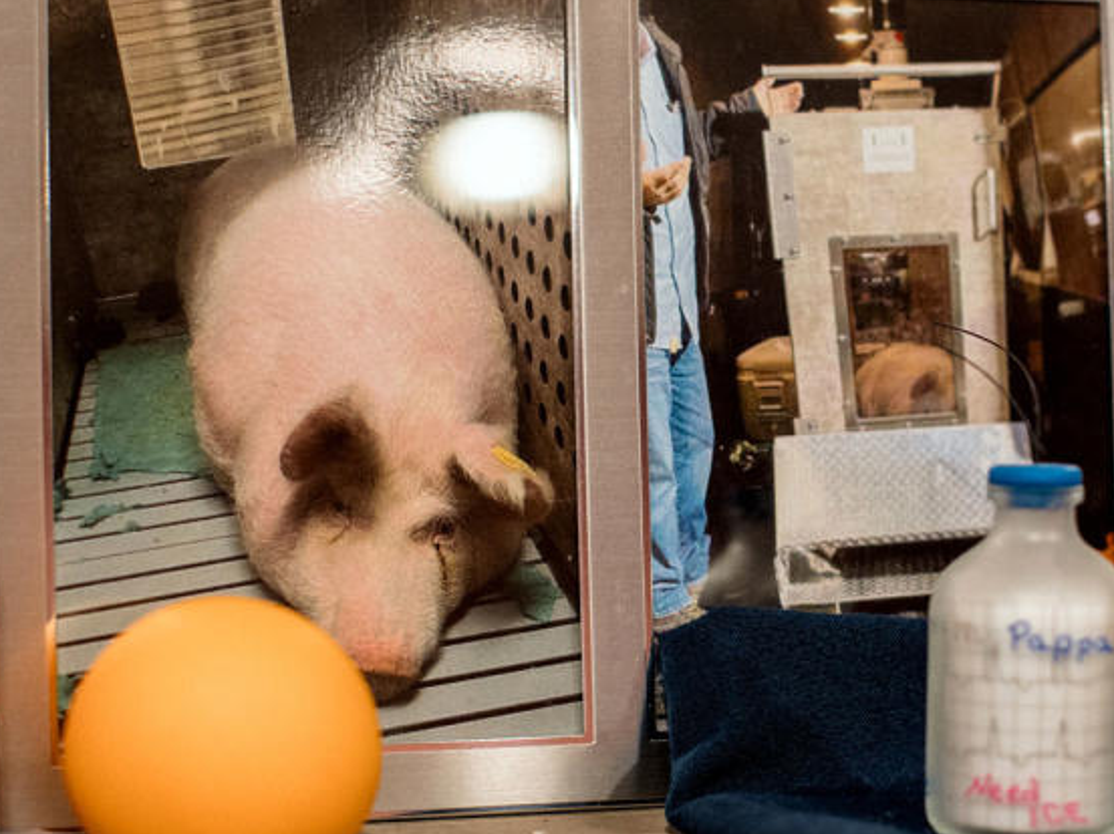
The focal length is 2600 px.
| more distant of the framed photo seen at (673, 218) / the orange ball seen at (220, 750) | framed photo |
